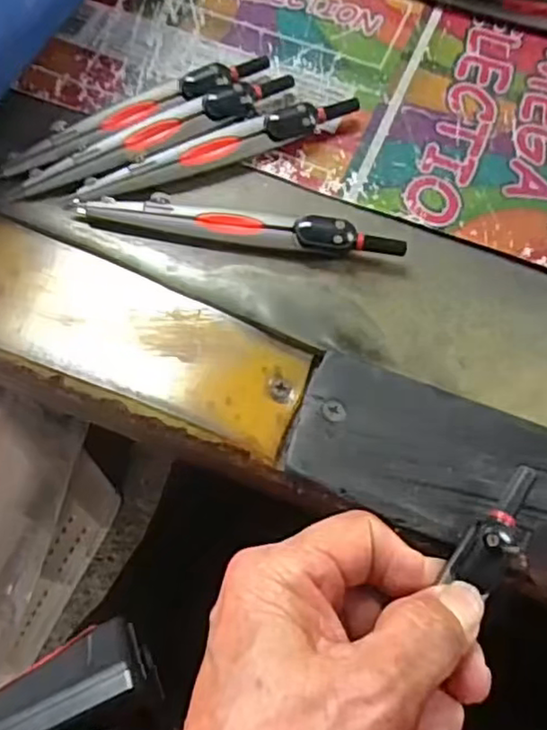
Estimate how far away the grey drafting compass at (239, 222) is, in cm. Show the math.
Opposite edges: (73, 205), (407, 246)
True size ≈ 13.4 cm
Apparent size = √((407 − 73)² + (246 − 205)²) = 337 px
Focal length ≈ 640 px
Distance = focal length × true size ÷ apparent size = 640 × 13.4 ÷ 337 = 25.4 cm
